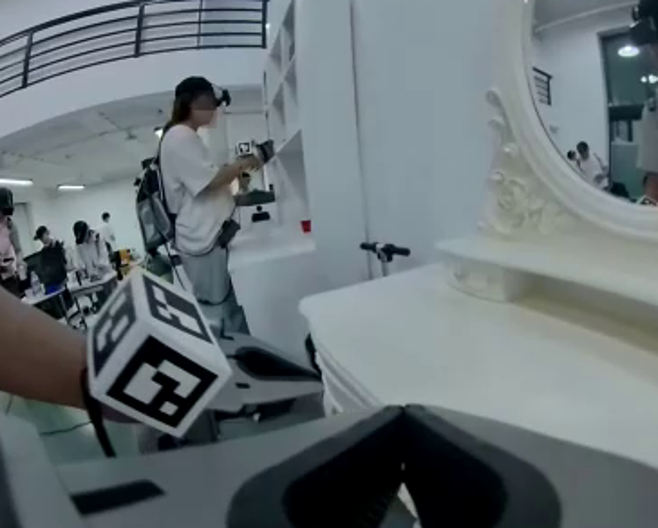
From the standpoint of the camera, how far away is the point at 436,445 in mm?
76

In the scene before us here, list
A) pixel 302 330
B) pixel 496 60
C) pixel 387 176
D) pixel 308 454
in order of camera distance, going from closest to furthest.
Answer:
pixel 308 454 < pixel 496 60 < pixel 387 176 < pixel 302 330

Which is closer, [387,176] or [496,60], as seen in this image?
[496,60]

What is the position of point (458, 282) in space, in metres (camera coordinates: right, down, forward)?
(0.254, 0.039, 0.497)

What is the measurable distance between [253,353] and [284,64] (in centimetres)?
137.4

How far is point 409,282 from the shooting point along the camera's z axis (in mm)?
603

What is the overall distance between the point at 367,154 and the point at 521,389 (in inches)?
39.93

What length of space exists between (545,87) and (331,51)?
935 mm

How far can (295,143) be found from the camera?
1337 millimetres

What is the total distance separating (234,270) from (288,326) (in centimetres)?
33.0

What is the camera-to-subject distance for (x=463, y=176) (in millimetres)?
595

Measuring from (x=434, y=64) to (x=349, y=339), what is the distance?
72.6 centimetres

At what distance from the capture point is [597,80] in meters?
0.253

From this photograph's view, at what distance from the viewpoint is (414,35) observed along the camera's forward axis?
2.133ft

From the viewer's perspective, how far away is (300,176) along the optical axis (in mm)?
1656

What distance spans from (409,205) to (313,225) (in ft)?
1.439

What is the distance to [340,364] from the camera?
14.11 inches

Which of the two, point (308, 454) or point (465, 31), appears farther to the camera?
point (465, 31)

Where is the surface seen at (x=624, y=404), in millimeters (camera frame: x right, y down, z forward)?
(290, 150, 154)

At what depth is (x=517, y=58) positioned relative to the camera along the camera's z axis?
0.367 metres

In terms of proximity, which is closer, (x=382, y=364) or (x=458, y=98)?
(x=382, y=364)

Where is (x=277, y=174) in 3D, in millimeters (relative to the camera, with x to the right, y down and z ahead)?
(-347, -575, 1777)

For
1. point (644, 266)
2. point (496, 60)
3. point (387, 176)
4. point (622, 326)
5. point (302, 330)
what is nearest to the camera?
point (644, 266)
